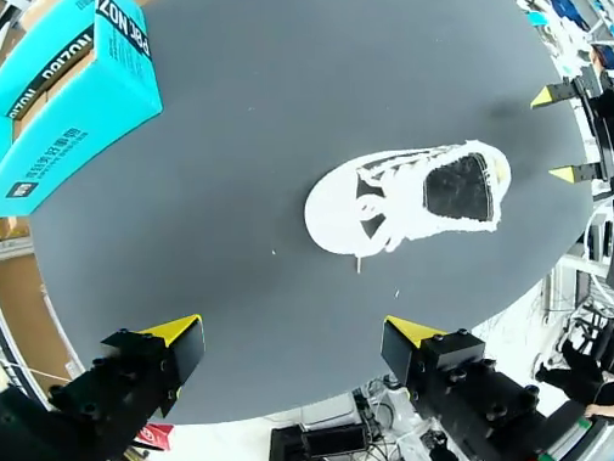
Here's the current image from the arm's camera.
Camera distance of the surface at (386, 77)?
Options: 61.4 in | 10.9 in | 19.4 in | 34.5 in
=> 10.9 in
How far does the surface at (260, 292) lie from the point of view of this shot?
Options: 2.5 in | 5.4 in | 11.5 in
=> 11.5 in
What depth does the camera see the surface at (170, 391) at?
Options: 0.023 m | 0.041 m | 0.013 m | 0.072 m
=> 0.072 m
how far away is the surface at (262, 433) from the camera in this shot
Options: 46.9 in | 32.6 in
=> 46.9 in
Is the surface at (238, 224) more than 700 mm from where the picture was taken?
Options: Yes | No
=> No
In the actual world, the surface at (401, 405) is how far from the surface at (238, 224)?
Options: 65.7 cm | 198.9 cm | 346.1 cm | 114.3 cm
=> 114.3 cm
